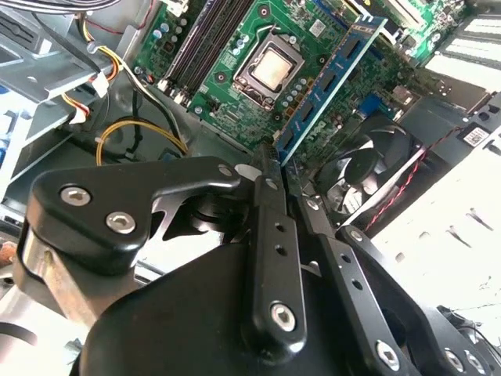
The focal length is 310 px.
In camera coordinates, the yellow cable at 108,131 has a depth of 30.5 cm.
